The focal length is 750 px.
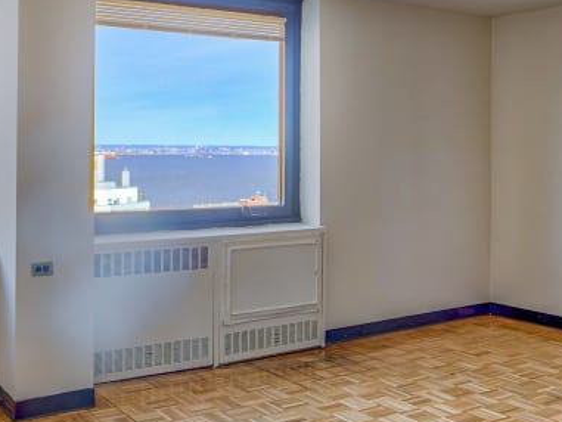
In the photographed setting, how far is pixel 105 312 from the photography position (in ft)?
14.1

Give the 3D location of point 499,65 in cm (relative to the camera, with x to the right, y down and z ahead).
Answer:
(176, -120, 660)

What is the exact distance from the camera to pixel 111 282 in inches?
169

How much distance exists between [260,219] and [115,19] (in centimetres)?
171

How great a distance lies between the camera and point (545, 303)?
6347 mm

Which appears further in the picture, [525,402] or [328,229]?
[328,229]

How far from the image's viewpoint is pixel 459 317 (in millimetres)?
6460

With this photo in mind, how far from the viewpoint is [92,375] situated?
3954mm

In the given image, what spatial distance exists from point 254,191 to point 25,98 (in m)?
2.05

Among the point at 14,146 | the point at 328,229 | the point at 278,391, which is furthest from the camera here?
the point at 328,229

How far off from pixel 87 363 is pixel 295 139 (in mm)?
2372

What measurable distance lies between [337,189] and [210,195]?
985 mm

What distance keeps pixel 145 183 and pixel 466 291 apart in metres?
3.10

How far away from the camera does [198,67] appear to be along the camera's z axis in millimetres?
4998

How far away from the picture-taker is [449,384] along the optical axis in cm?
461

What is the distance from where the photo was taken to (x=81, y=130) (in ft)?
12.8

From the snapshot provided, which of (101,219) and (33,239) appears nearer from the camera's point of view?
(33,239)

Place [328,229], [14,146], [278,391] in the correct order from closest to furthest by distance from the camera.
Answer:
[14,146] → [278,391] → [328,229]

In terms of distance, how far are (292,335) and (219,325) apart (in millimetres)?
652

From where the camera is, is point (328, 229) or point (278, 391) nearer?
point (278, 391)

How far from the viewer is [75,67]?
386 cm

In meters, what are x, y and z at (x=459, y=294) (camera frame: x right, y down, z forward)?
(1.43, 0.69, 6.45)

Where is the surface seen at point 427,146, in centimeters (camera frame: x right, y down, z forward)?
(111, -50, 616)
